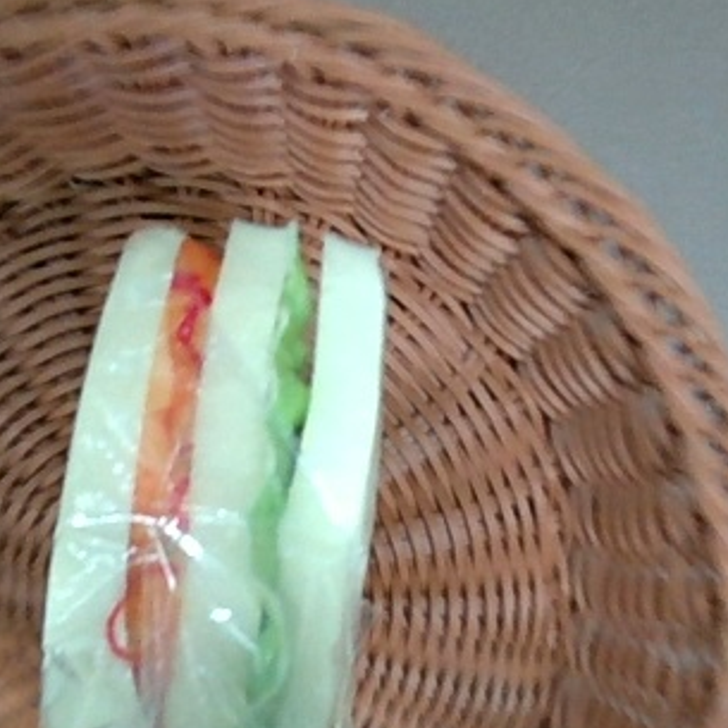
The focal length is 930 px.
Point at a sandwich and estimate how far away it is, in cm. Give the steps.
Location: (216, 595)
Edge pixels: (47, 603), (354, 644)
Size in the image = sqrt((354 - 47)**2 + (644 - 603)**2) = 310 px
Real size ~ 4.4 cm
Depth = focal length * real size / size in the image = 930 * 4.4 / 310 = 13.2 cm
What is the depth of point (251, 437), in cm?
13.6
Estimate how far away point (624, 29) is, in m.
0.234
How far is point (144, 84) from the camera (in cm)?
20.3
